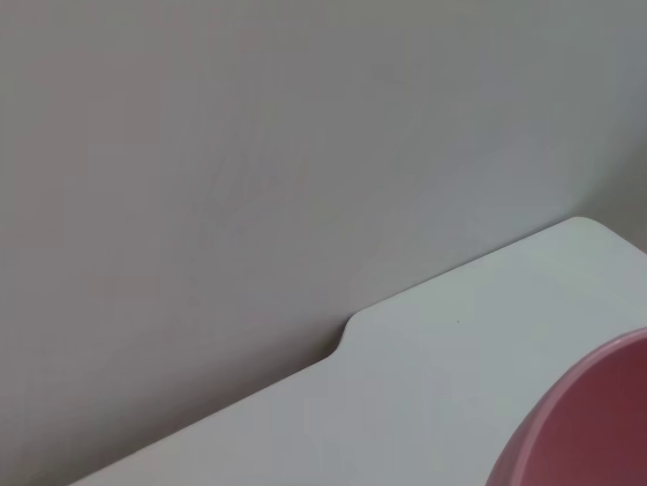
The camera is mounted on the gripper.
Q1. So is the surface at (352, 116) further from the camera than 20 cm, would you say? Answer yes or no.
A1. yes

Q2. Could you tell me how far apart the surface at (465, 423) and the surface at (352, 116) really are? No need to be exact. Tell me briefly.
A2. Looks like 23 cm.

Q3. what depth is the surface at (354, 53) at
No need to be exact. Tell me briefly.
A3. Roughly 35 cm.

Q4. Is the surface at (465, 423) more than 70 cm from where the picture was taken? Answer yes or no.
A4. no

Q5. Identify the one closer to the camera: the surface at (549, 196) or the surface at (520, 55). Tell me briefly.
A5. That's the surface at (520, 55).

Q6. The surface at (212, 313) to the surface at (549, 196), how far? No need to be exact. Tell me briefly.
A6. Straight line: 40 cm.

